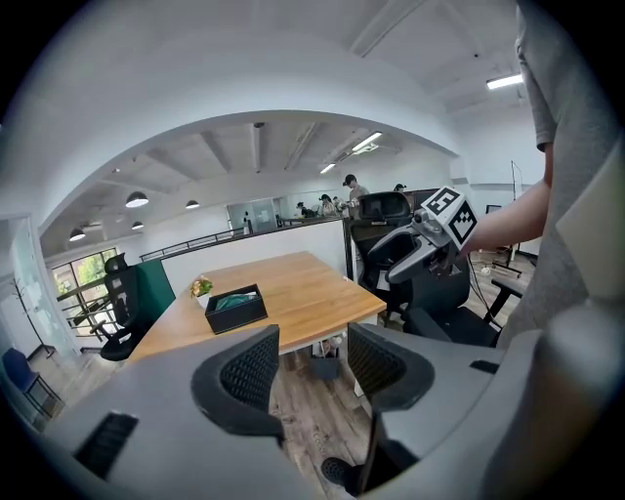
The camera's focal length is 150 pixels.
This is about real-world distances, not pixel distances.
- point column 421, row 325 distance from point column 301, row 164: 684.6 centimetres
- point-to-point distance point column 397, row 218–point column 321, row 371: 110.5 centimetres
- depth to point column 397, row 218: 80.3 centimetres
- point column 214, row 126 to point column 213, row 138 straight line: 315.8 centimetres
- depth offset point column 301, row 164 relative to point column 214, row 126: 482.5 centimetres
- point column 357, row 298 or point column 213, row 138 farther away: Point column 213, row 138
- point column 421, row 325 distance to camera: 45.3 centimetres
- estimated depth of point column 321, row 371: 82.7 centimetres
